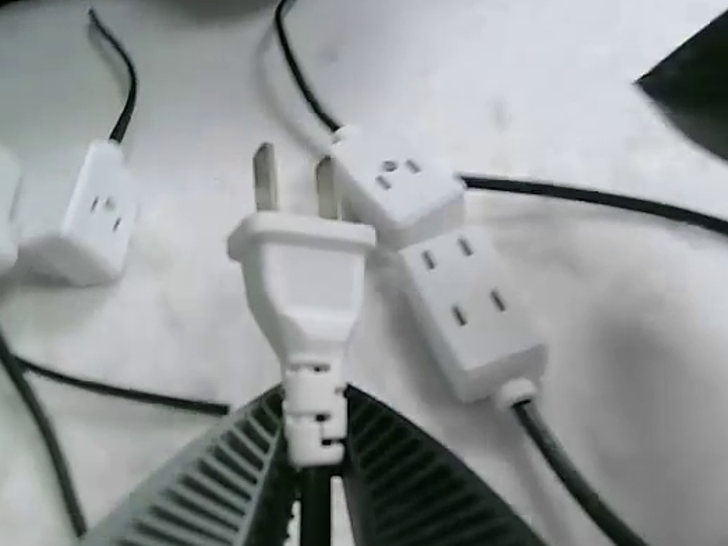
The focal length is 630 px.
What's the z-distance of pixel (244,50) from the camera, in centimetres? The range from the camera to pixel (244,50) is 26.9 cm.
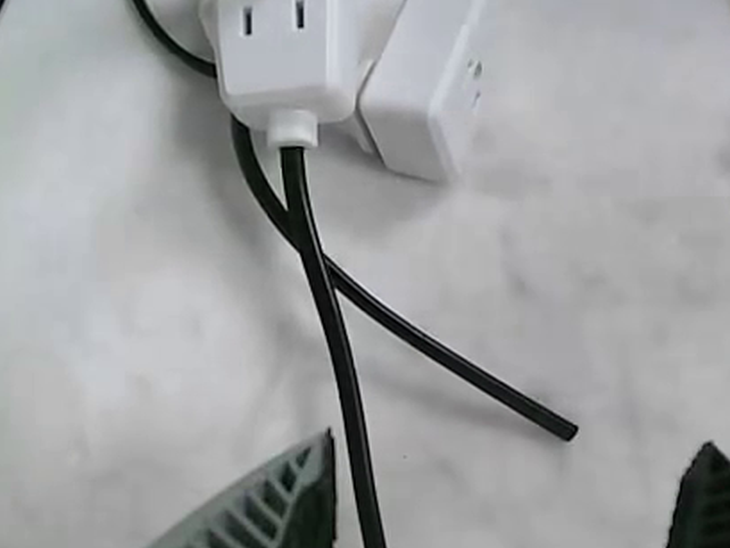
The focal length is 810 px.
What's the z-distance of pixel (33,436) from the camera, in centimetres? The range from the camera to pixel (33,436) is 18.0 cm.
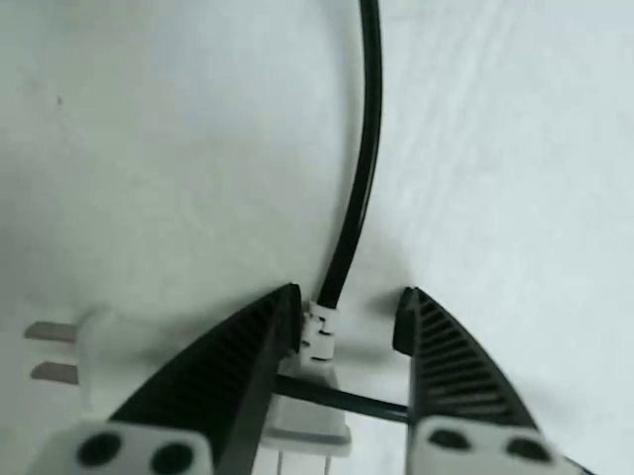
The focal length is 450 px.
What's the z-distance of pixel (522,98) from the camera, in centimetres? The range from the camera to pixel (522,98) is 13.2 cm.
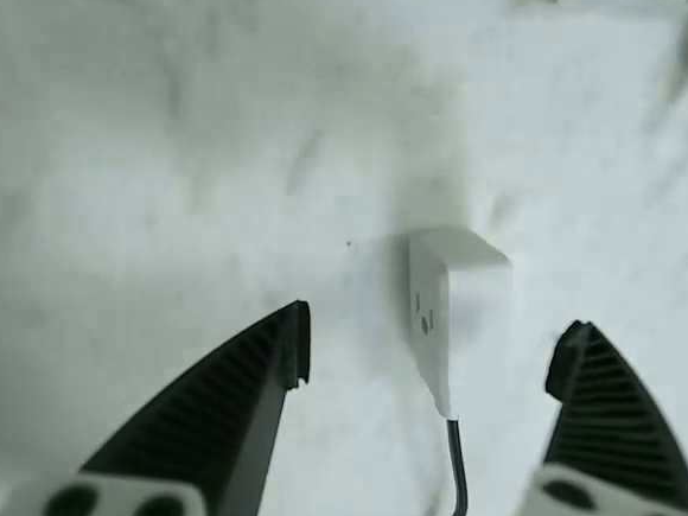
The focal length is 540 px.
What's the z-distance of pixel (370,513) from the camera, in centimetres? The range from the camera to pixel (370,513) is 22.4 cm.
